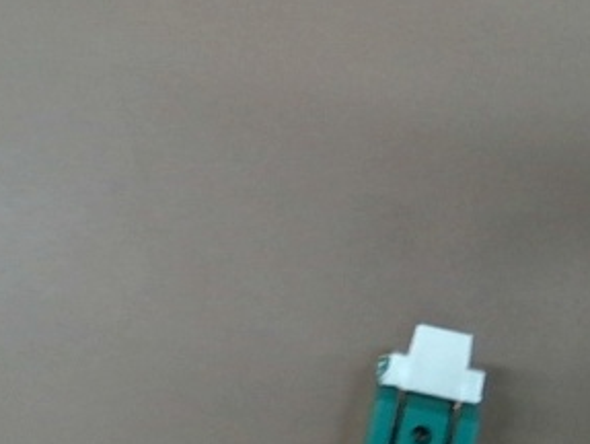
Operator: please estimate depth for the point at (519, 241)
(in mm)
Robot: 380
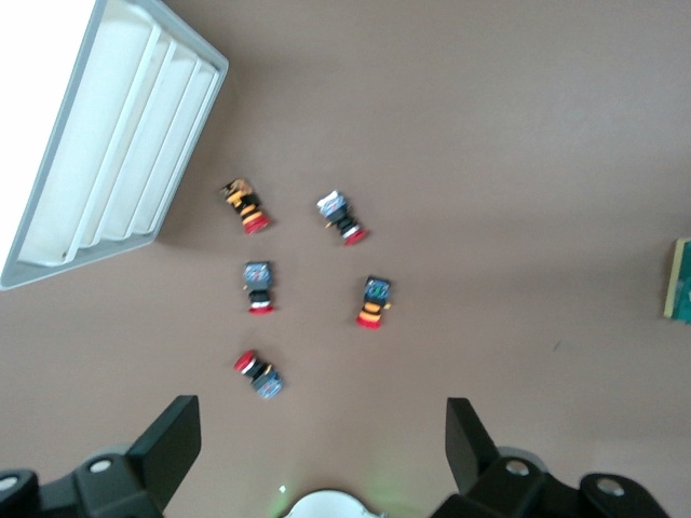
Operator: please estimate depth for the point at (419, 360)
(in mm)
Robot: 674
